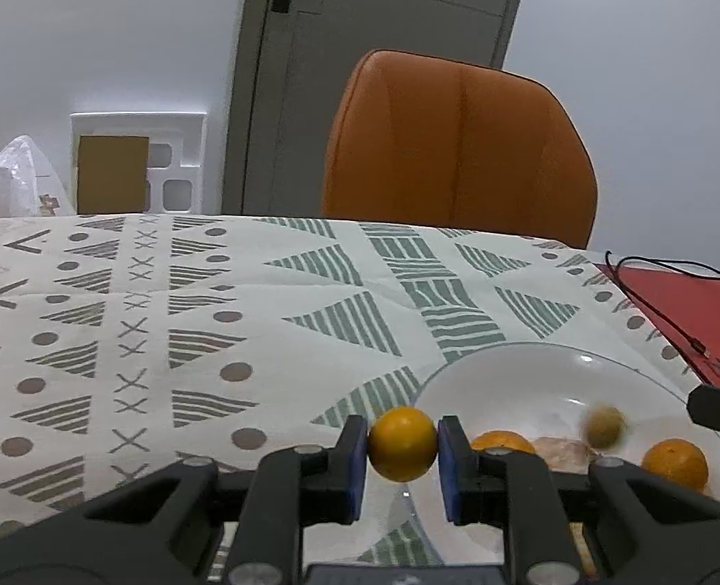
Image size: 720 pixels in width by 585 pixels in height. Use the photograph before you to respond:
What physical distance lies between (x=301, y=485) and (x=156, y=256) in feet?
1.114

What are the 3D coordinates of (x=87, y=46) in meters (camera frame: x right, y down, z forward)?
(-0.878, -0.777, 1.299)

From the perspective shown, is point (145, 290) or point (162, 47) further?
point (162, 47)

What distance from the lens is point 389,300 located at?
38.5 centimetres

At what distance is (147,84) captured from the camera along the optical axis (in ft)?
4.667

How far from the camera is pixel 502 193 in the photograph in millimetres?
808

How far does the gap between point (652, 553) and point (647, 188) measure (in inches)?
46.83

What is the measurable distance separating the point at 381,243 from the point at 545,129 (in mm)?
477

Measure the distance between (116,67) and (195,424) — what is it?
152.8cm

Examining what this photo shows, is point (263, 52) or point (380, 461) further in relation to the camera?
point (263, 52)

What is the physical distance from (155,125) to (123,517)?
1637 mm

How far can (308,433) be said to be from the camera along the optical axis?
0.262 metres

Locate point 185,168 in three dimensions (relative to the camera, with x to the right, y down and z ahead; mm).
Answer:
(-572, -406, 1559)

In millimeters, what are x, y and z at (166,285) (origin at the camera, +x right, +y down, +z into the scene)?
(-145, -6, 360)

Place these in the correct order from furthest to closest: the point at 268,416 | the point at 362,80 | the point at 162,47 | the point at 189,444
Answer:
the point at 162,47
the point at 362,80
the point at 268,416
the point at 189,444

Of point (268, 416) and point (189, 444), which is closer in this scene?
point (189, 444)

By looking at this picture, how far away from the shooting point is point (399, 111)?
2.281 ft

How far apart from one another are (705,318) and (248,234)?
0.500 metres

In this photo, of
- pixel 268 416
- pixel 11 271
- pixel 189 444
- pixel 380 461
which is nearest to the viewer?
pixel 380 461

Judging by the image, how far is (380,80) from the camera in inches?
26.56

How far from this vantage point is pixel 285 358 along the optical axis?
0.996ft

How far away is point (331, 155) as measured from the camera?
2.091 feet

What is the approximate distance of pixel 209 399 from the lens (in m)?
0.269
